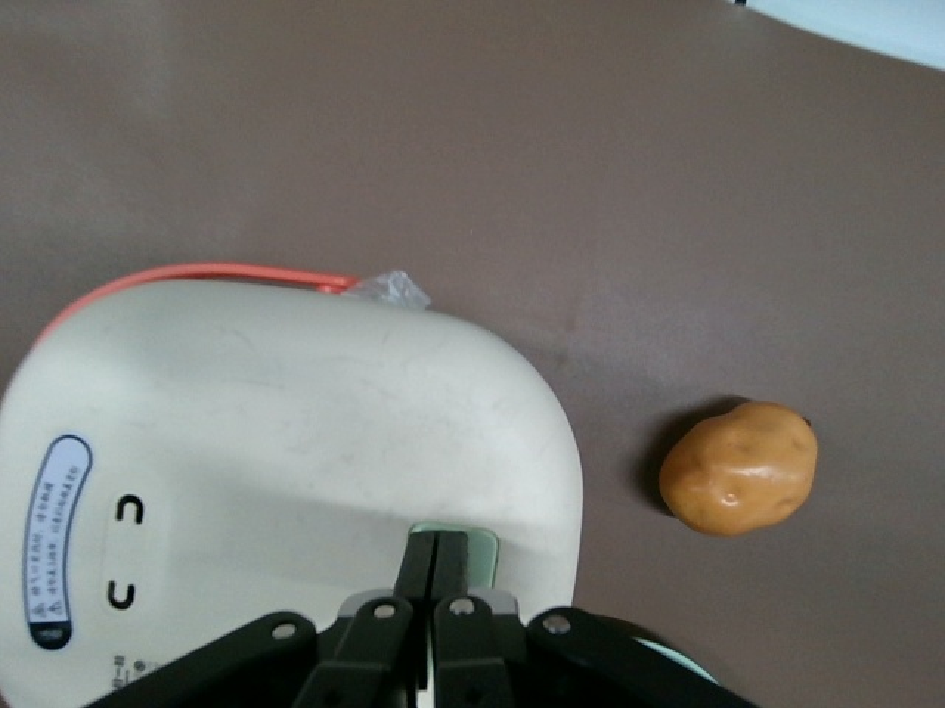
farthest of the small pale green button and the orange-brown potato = The orange-brown potato
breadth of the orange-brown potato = 9 cm
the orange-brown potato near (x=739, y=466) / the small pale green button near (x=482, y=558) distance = 20 cm
